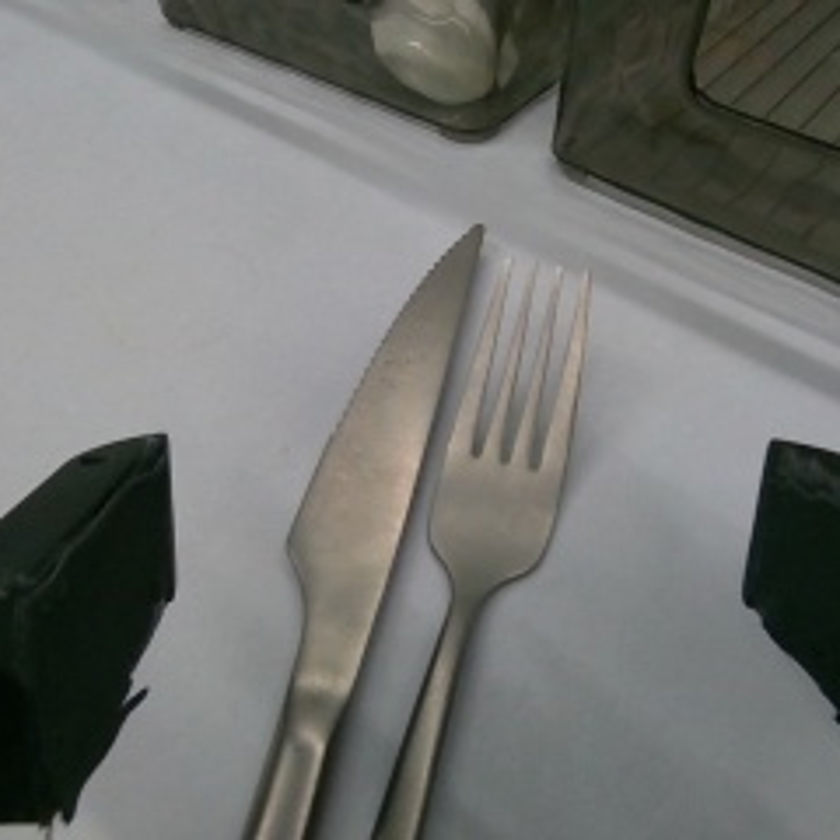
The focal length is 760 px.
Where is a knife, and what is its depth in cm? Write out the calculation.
Pixel: (355, 498)
Edge pixels: (300, 511), (397, 541)
Size in the image = √((397 - 300)² + (541 - 511)²) = 102 px
True size ≈ 2.0 cm
Depth = focal length · true size / size in the image = 760 · 2.0 / 102 = 14.9 cm
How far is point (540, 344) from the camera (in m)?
0.158
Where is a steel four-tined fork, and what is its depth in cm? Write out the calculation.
Pixel: (495, 509)
Edge pixels: (434, 547), (525, 570)
Size in the image = √((525 - 434)² + (570 - 547)²) = 94 px
True size ≈ 1.7 cm
Depth = focal length · true size / size in the image = 760 · 1.7 / 94 = 13.7 cm
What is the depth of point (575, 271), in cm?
18.7
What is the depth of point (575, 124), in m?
0.196
